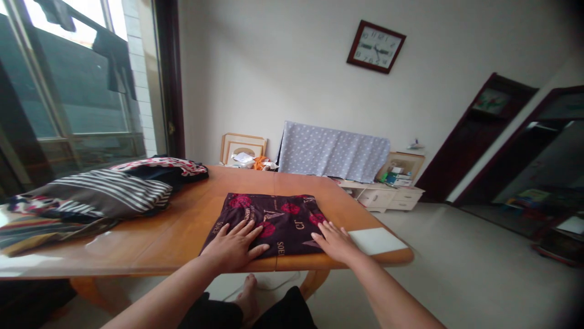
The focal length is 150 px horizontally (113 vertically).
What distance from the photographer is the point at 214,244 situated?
13.33 inches

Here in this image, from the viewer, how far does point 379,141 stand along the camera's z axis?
68.96 inches

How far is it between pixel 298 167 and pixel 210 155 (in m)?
1.086

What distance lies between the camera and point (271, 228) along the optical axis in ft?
1.493

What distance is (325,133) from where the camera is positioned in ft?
5.110

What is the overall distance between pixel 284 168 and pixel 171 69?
1.402 m

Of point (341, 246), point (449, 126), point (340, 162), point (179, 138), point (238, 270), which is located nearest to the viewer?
point (238, 270)

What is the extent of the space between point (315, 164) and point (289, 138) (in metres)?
0.520

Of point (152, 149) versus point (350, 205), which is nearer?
point (350, 205)

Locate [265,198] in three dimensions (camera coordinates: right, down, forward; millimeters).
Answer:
(-119, 169, 625)

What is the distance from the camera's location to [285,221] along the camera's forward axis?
49.3cm

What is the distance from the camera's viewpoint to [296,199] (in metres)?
0.653

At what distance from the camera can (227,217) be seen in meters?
0.474

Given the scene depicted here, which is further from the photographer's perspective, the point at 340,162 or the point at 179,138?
the point at 340,162

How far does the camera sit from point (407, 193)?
202.4cm

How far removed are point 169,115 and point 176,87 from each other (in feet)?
1.011

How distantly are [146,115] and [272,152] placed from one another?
120.1 cm

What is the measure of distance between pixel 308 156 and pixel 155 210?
1.374 meters

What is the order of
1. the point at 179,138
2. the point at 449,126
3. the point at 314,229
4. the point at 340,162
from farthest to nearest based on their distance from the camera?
the point at 449,126, the point at 340,162, the point at 179,138, the point at 314,229

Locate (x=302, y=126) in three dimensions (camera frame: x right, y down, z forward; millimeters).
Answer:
(94, -576, 1499)

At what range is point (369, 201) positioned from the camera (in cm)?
195.4

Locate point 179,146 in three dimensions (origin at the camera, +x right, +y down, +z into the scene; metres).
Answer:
(-1.130, -0.295, 1.450)

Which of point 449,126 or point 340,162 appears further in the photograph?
point 449,126
